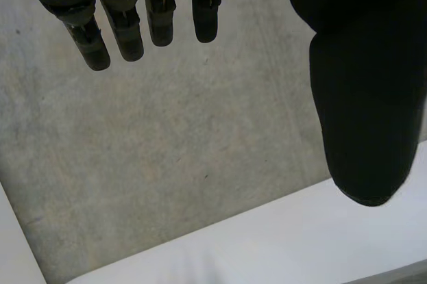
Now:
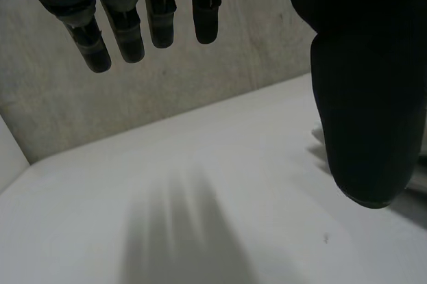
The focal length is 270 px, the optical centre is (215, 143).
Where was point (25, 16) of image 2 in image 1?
[61, 127]
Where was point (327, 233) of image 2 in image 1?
out of view
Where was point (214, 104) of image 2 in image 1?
[264, 206]
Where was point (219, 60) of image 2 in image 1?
[266, 156]
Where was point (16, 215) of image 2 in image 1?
out of view
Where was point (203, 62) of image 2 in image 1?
[248, 159]
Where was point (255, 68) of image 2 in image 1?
[306, 161]
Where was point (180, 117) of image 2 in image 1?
[225, 225]
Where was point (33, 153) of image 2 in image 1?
[56, 275]
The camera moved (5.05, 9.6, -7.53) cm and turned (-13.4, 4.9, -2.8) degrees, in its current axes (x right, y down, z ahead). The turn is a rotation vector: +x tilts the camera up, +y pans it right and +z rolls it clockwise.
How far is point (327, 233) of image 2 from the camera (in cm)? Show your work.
In image 1: out of view, so can't triangulate
Estimated depth ≈ 19.3 cm
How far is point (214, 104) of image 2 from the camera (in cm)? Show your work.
In image 1: (264, 206)
Lens distortion: small
With the camera's turn undone = (264, 206) rotated by (13.4, -4.9, 2.8) degrees = (238, 143)
Shift in y = 143 - 104 = 39 px
Pixels from centre = 143 - 143 = 0 px
Depth = (focal length * move down - pixels from centre * move ahead) / shift = (270 * 9.6 - 0 * (-7.53)) / 39 = (2592 - 0) / 39 = 2592 / 39 = 66.5 cm
